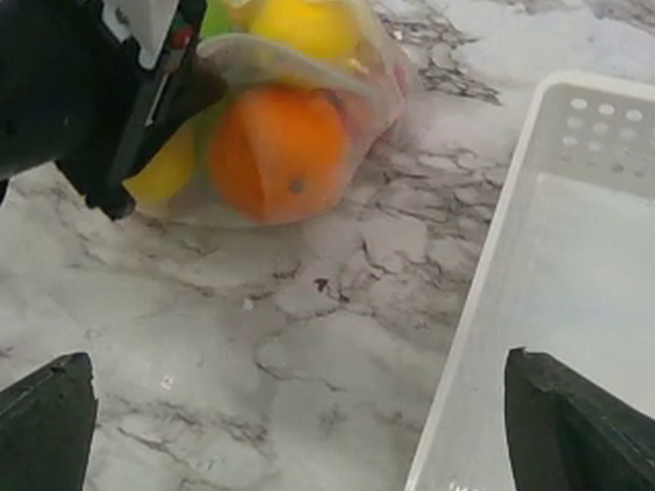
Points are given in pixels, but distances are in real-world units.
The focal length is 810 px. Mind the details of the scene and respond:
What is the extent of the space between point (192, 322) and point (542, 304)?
205 millimetres

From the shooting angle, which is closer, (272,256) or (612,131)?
(612,131)

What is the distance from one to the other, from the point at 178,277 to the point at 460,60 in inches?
9.39

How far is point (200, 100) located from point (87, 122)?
0.095m

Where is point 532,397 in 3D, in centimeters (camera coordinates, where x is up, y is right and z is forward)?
(-2.4, 3.3, 12.9)

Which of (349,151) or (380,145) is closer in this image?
(349,151)

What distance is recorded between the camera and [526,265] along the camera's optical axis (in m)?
0.472

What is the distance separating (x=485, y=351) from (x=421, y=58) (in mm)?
216

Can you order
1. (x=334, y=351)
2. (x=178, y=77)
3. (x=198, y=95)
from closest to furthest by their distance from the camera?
1. (x=178, y=77)
2. (x=198, y=95)
3. (x=334, y=351)

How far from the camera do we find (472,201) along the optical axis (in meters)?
0.499

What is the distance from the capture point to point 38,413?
0.119 m

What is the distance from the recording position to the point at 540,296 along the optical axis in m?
0.461

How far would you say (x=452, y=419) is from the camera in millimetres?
396

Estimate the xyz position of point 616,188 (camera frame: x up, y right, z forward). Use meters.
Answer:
(0.034, 0.174, 0.484)

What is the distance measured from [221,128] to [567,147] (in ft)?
0.678

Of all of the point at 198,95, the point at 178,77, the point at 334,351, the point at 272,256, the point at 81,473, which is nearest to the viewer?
the point at 81,473

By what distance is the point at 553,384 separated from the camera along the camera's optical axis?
12.2 cm

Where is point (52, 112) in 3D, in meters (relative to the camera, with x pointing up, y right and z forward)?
(0.043, -0.090, 0.266)

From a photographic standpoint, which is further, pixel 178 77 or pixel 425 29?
pixel 425 29

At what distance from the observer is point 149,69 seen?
26.6 cm

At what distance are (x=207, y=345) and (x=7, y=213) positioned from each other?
0.174 metres

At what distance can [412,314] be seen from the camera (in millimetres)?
468

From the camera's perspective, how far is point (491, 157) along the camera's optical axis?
51.2 centimetres
